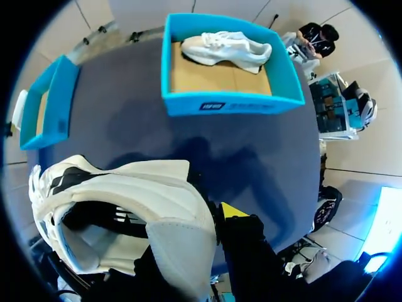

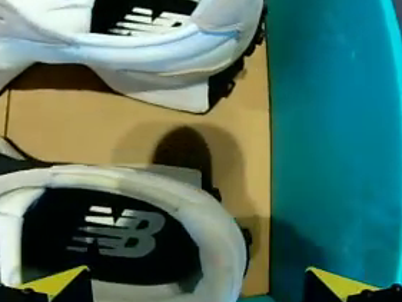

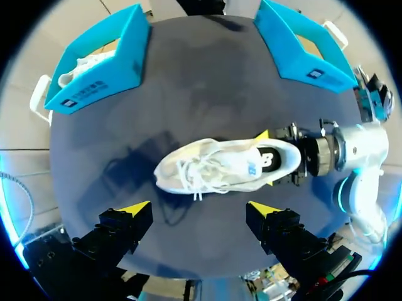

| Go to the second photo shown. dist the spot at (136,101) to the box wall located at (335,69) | 139mm |
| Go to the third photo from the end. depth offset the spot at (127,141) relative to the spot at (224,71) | -52mm |
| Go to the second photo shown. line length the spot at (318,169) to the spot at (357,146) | 38mm |
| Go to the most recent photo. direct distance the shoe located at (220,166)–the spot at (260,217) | 132mm |
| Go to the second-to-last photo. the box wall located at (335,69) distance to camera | 147mm |
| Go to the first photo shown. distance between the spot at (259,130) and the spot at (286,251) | 2220mm |
